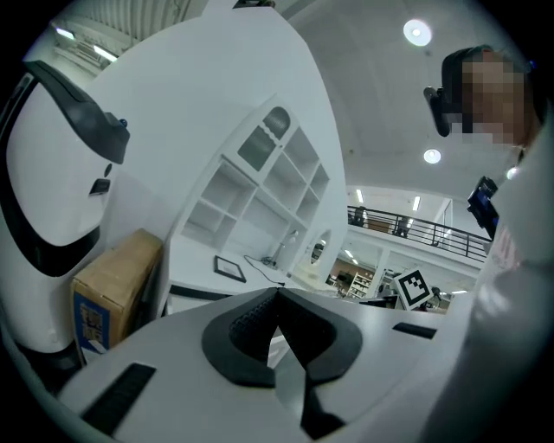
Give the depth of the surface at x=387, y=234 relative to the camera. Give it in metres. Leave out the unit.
3.389
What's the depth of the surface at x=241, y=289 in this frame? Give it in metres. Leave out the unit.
0.479
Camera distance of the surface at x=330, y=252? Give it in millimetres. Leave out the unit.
2282
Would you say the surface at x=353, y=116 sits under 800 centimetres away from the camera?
Yes.
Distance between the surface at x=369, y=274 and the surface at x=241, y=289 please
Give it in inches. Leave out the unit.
287.2
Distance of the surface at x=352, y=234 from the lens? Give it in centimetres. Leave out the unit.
418.8
